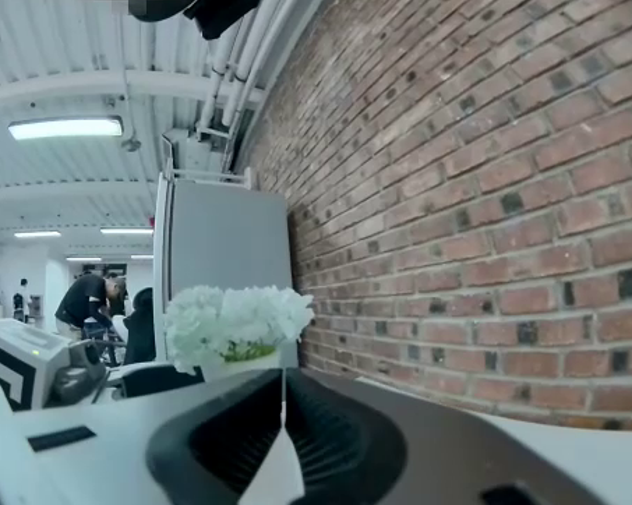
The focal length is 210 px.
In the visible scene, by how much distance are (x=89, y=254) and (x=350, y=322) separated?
4966mm

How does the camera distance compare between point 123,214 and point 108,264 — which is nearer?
point 123,214

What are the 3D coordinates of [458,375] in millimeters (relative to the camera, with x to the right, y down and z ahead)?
(318, 261, 382)

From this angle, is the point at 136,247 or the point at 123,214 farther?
the point at 136,247

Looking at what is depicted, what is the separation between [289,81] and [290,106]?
22.3cm

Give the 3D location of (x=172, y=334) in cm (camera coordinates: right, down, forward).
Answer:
(-9.0, 5.2, 10.9)

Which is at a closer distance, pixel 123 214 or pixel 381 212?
pixel 381 212

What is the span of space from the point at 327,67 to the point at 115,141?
258.3 centimetres

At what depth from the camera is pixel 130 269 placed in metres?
3.46

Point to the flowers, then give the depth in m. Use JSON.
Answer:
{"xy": [237, 317], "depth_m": 0.129}

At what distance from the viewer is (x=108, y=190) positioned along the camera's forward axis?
2.23 m

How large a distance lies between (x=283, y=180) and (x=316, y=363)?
947 mm

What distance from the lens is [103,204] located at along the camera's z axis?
2439 mm

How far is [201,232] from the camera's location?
71.4 cm

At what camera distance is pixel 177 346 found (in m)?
0.11

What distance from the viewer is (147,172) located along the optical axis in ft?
7.77

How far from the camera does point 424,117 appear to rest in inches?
18.20

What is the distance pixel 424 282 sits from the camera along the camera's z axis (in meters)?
0.48
